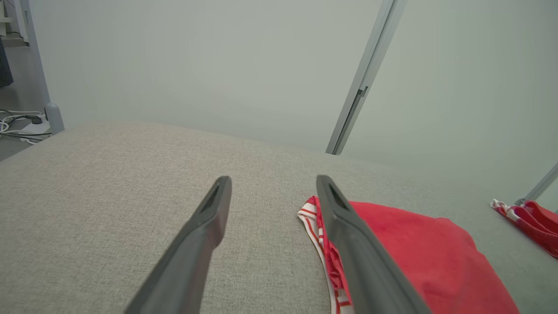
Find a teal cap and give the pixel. no teal cap in view
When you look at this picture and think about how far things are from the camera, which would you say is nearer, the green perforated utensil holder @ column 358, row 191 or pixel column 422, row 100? not found
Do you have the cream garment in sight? no
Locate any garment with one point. column 413, row 253
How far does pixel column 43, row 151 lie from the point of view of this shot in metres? 0.293
